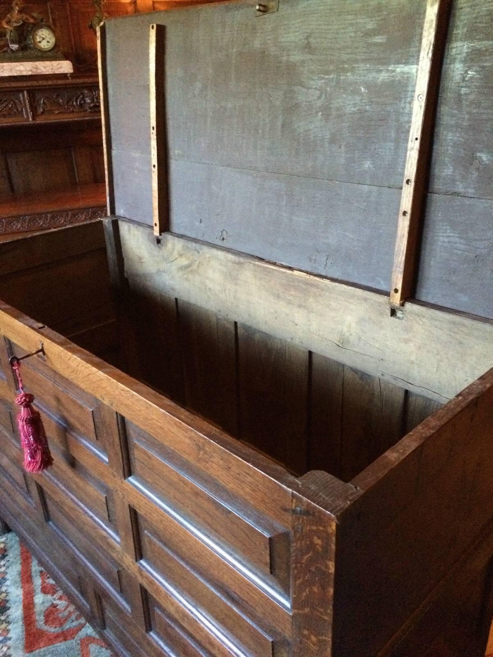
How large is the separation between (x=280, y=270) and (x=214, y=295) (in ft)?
0.92

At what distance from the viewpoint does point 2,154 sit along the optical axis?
3.56m

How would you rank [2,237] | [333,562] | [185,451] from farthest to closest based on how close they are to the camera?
[2,237] > [185,451] > [333,562]

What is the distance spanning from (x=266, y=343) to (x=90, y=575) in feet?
2.25

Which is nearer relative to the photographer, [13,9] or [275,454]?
[275,454]

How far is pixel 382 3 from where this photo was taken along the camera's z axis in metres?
0.96

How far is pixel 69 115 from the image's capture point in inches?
126

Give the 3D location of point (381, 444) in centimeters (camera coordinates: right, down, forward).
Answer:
(31, 27, 127)

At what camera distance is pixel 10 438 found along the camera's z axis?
4.49ft

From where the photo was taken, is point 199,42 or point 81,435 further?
point 199,42

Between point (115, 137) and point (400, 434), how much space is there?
116cm

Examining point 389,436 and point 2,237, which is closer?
point 389,436

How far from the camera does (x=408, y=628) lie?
79 centimetres

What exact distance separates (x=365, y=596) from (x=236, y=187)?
97 cm

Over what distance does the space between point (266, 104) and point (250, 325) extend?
540mm

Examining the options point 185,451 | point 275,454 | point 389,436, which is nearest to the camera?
point 185,451

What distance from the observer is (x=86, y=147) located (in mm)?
3850

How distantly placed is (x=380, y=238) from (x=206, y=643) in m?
0.79

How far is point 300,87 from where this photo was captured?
1.13 metres

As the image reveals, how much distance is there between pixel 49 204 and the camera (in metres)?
3.24

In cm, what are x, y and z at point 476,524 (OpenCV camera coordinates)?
(37, 31, 89)

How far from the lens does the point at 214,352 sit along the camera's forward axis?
1.63 meters

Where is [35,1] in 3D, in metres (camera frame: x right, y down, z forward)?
(-1.33, -2.07, 3.51)
